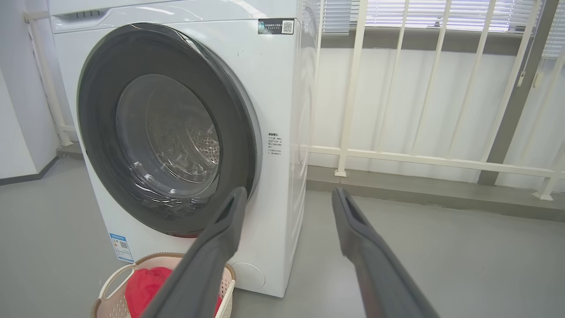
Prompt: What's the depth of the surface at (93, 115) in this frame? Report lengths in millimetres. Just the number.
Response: 516

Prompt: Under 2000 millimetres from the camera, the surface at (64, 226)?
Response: yes

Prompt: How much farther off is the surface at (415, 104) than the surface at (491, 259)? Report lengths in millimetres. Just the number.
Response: 425

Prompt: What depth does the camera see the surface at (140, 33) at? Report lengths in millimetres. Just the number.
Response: 402

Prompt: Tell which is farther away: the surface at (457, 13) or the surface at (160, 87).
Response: surface at (457, 13)

